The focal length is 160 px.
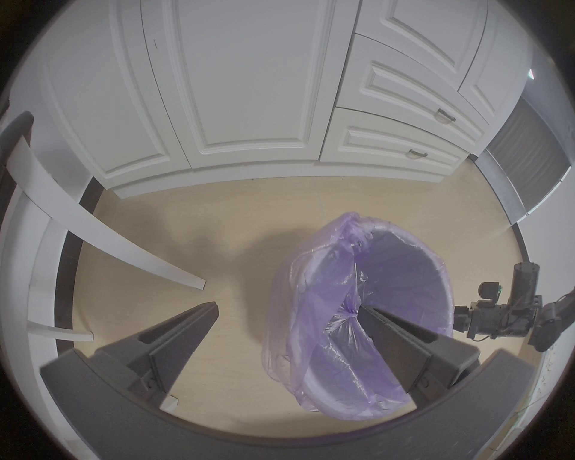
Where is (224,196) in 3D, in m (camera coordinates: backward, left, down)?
(-0.484, 0.209, -0.112)

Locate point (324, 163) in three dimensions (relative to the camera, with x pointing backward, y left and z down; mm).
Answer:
(-503, -127, -229)

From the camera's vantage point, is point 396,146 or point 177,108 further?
point 396,146

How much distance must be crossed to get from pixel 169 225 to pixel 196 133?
0.291 metres

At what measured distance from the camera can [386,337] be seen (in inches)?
2.42

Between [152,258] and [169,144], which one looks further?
[169,144]

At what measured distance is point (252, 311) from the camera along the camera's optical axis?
34.0 centimetres

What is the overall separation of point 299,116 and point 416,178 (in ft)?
2.215

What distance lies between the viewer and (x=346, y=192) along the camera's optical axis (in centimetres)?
53.6

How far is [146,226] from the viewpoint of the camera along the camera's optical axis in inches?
16.13

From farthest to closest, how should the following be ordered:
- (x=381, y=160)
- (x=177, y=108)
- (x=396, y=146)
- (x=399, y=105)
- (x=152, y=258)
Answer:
(x=381, y=160) > (x=396, y=146) > (x=399, y=105) > (x=177, y=108) > (x=152, y=258)

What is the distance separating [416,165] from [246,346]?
88.2 cm

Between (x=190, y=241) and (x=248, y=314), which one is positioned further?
(x=190, y=241)

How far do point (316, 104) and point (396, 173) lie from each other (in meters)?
0.495

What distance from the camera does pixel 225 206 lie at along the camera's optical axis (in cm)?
46.8

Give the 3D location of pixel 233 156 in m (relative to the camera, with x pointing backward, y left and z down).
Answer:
(-0.415, 0.159, -0.216)

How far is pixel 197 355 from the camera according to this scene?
274 mm

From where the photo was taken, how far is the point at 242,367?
0.906 feet

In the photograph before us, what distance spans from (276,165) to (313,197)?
16.3cm

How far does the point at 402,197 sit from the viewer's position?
56.2 cm

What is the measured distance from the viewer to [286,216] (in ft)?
1.539

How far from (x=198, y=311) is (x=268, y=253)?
33.9 cm

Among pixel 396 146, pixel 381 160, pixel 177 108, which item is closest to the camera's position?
pixel 177 108
